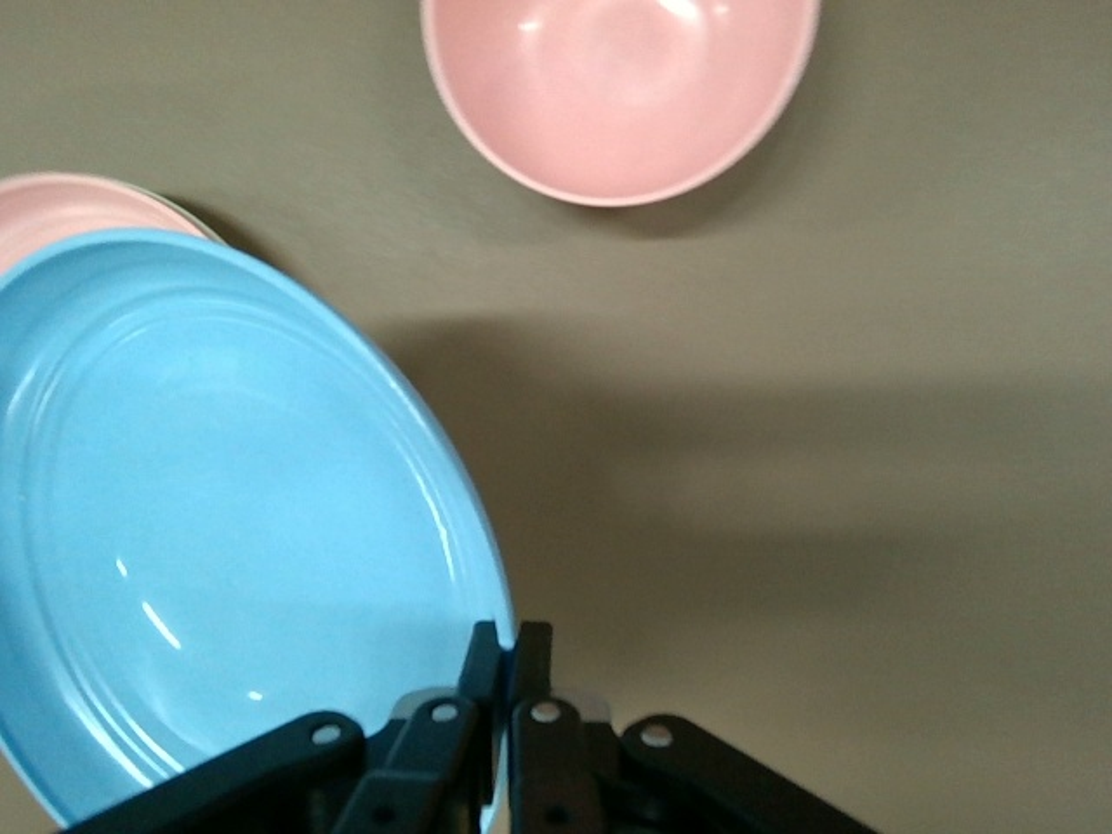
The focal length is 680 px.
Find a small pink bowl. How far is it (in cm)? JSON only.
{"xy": [608, 103], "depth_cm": 27.5}
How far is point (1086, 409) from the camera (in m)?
0.28
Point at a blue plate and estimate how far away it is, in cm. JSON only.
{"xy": [249, 546], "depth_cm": 16.6}
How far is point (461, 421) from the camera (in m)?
0.32
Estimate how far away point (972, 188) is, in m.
0.28
